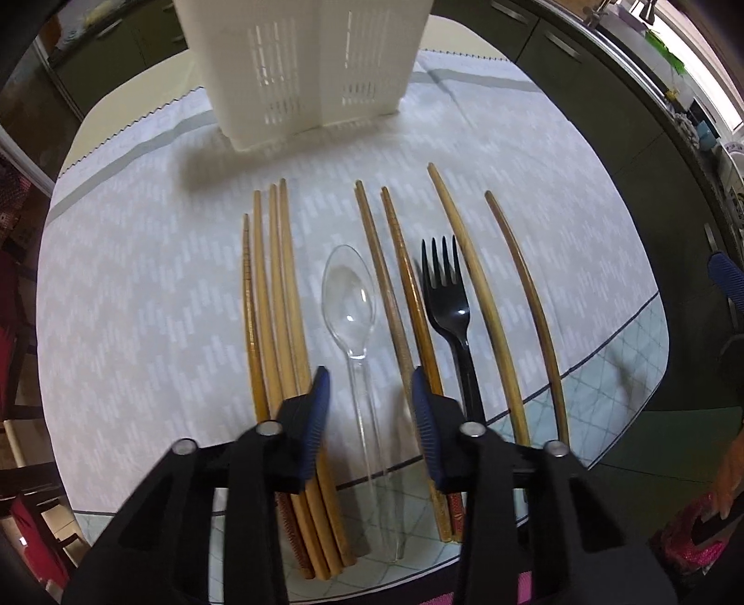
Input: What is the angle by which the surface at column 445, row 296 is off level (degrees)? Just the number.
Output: 1
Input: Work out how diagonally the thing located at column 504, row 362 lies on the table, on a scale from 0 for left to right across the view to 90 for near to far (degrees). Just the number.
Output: 73
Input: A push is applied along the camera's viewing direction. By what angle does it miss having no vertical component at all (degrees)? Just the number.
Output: 76
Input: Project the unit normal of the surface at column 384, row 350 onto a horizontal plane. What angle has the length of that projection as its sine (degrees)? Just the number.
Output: 0
